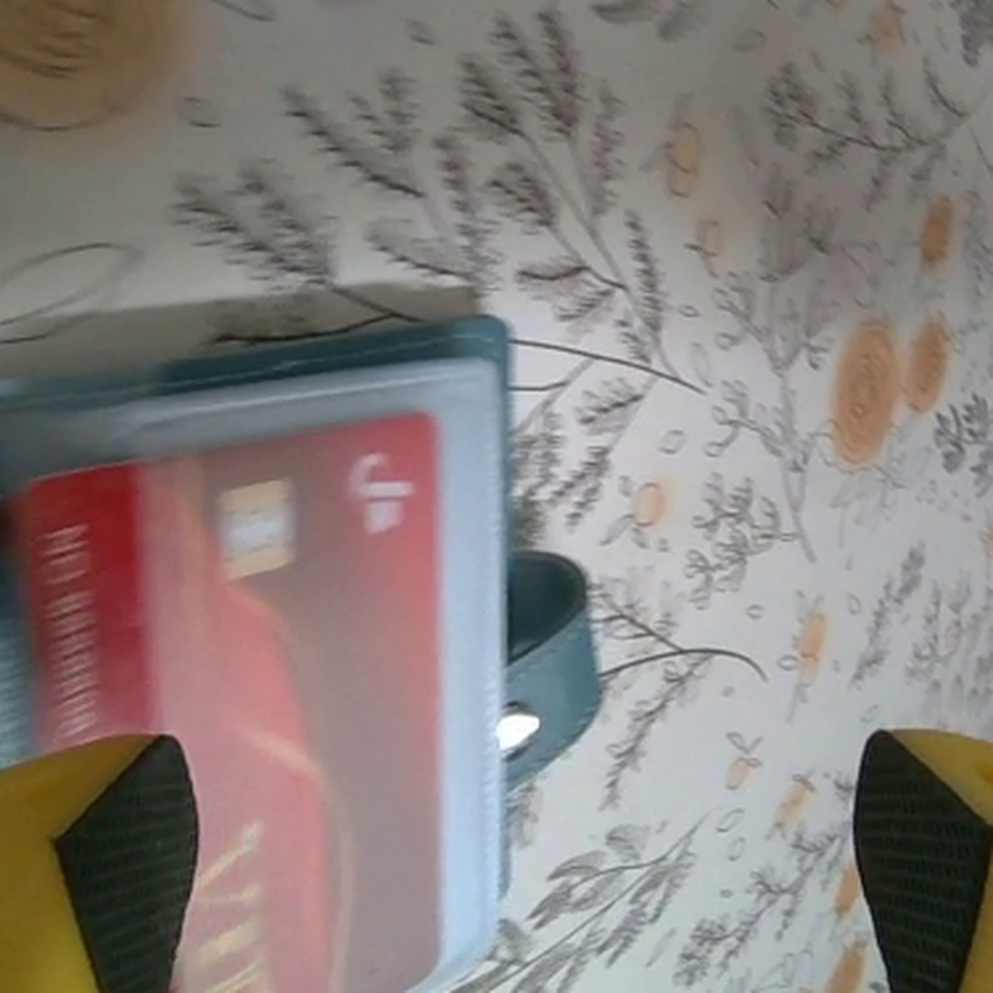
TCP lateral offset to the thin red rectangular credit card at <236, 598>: 0.033 meters left.
